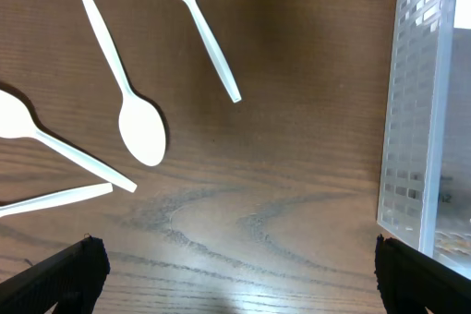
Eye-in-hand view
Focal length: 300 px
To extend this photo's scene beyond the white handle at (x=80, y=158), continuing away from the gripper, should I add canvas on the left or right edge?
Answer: Left.
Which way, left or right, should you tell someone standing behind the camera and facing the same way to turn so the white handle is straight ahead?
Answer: Left.
